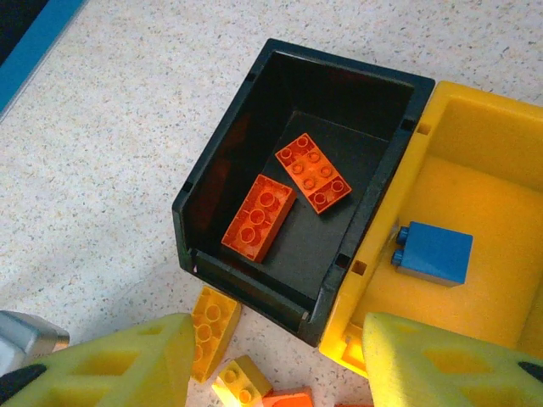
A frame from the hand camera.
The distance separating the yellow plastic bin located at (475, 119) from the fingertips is 0.181 m.
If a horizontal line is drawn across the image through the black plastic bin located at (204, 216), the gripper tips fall below it.
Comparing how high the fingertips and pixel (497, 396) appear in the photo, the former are higher.
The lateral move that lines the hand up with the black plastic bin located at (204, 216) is 0.052 m to the left.
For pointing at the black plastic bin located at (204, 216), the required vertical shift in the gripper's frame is down.
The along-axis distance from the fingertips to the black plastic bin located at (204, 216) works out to 0.149 m.
